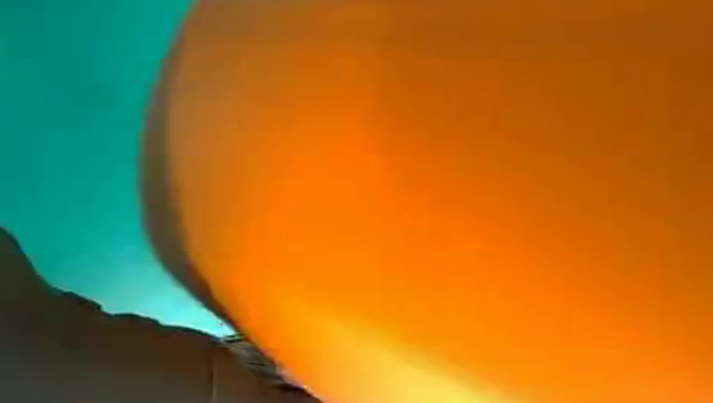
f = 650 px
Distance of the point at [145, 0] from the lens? Around 275 mm.
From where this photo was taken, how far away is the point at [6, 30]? Around 257 mm.
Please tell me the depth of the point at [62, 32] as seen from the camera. Around 266 mm.
